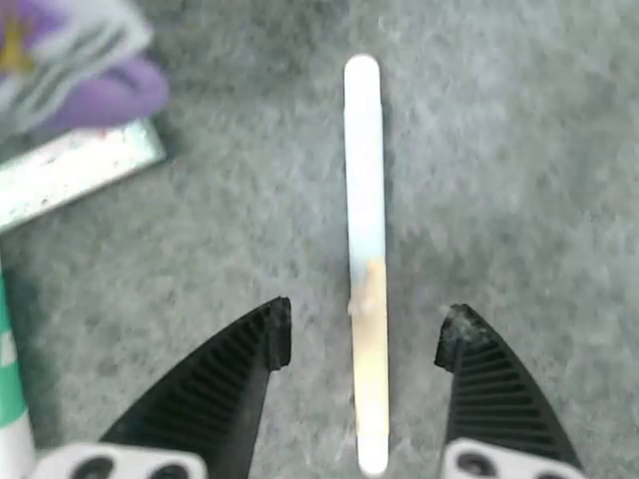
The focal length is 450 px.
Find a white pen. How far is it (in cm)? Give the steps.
Location: (363, 200)
Edges: (349, 265), (385, 265)
Span in the image = 385 − 349 = 36 px
True span ≈ 1.2 cm
Distance = focal length × true span / span in the image = 450 × 1.2 / 36 = 15.0 cm
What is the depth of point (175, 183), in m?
0.15
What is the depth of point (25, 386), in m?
0.15
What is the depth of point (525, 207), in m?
0.16
